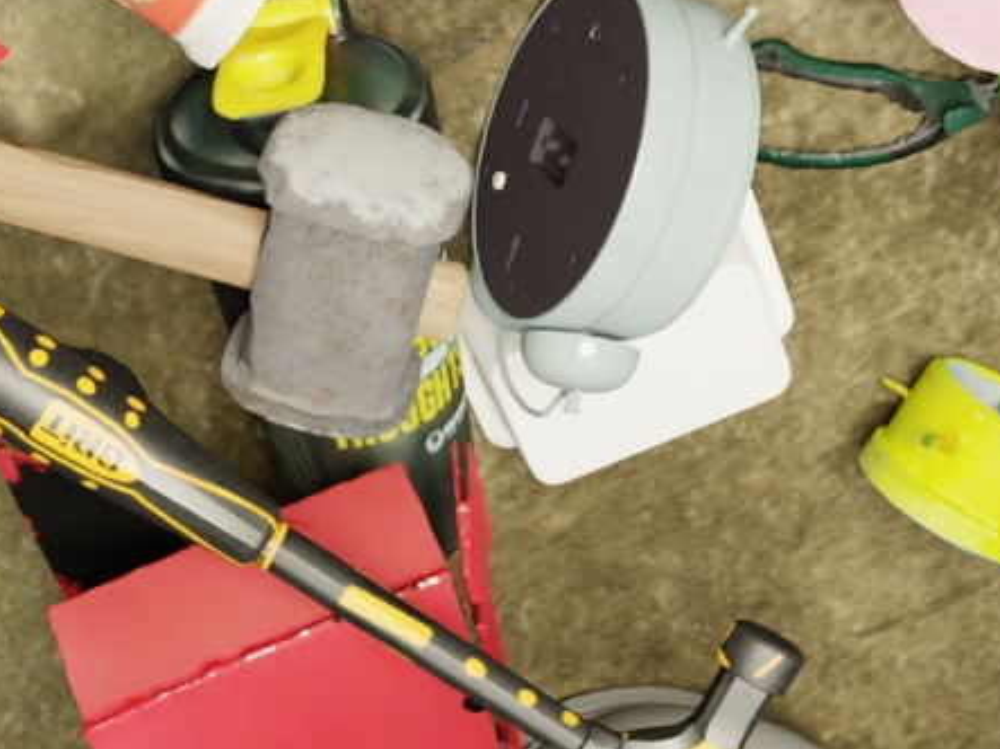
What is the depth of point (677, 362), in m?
0.756
